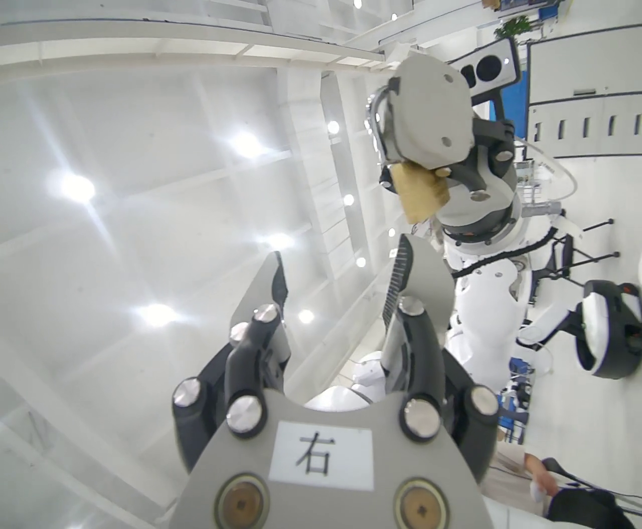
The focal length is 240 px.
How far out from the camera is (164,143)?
9.554ft

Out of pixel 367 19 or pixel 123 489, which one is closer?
pixel 123 489

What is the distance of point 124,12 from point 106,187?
5.900 ft

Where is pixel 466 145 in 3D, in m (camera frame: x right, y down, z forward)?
(0.069, -0.051, 0.116)

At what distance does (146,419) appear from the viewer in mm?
3116

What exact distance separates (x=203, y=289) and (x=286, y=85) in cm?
350.5

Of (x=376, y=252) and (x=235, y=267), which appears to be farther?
(x=376, y=252)

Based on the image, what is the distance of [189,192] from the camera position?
3248 millimetres

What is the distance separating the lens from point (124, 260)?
9.050 ft

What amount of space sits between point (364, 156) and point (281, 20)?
9.056 ft

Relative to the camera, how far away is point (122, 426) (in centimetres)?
288.5

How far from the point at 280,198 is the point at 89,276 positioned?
2886 millimetres

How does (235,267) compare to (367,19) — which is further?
(367,19)

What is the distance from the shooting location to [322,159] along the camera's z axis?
460.9 centimetres

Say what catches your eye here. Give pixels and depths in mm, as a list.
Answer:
- padlock (419, 193): 124 mm

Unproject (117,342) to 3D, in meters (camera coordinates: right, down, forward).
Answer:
(-2.570, 1.134, 2.791)

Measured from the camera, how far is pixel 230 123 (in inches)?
137.80

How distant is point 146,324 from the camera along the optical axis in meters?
3.009
